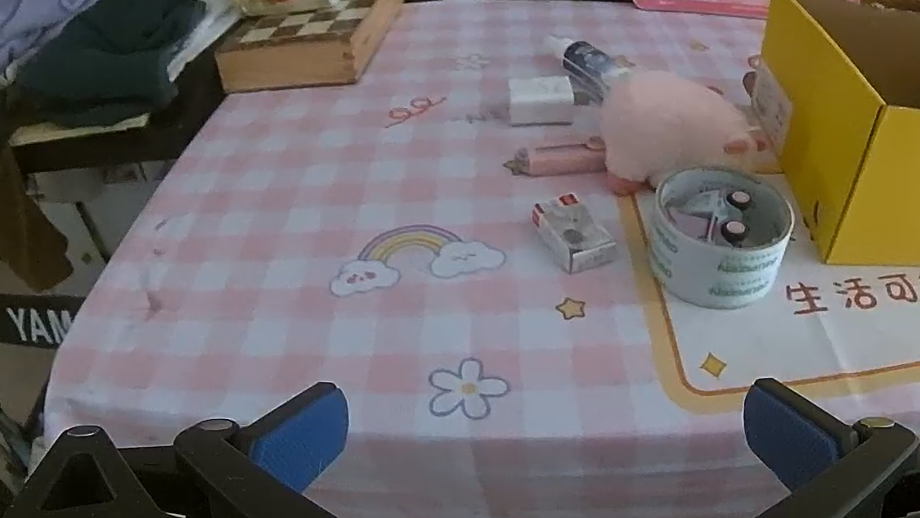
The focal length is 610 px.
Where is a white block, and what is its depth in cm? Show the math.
Position in the image: (540, 101)
Opposite edges: (508, 101), (574, 100)
Size in pixels = sqrt((574 - 508)**2 + (101 - 100)**2) = 66 px
True size ~ 5.3 cm
Distance = focal length * true size / size in pixels = 610 * 5.3 / 66 = 49.0 cm
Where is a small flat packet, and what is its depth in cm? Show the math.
Position in the image: (576, 236)
Opposite edges: (548, 251), (593, 217)
Size in pixels = sqrt((593 - 548)**2 + (251 - 217)**2) = 56 px
True size ~ 3.5 cm
Distance = focal length * true size / size in pixels = 610 * 3.5 / 56 = 38.1 cm
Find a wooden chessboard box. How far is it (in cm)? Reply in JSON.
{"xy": [314, 39], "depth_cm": 52.9}
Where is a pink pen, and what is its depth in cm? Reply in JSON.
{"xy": [559, 159], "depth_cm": 44.0}
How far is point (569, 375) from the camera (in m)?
0.311
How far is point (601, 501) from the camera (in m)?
0.305
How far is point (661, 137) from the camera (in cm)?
39.8
